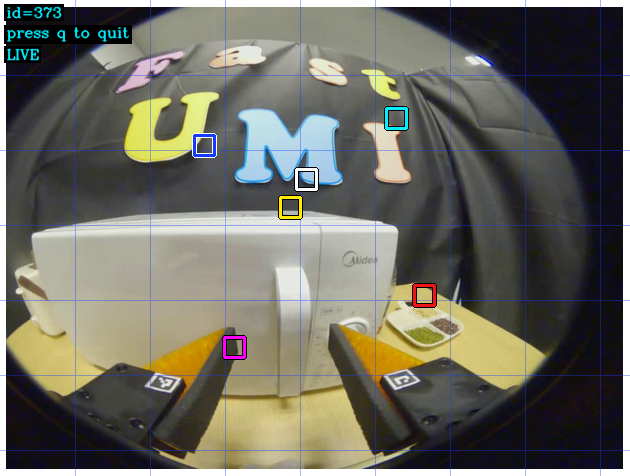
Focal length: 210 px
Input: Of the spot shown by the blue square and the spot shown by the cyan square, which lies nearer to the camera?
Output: spot shown by the blue square
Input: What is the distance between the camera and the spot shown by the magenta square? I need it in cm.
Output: 12.4
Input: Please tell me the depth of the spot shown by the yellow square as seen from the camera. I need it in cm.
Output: 60.6
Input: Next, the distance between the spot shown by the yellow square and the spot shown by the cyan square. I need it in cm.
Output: 72.4
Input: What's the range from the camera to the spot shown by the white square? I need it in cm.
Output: 62.0
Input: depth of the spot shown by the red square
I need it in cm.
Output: 53.6
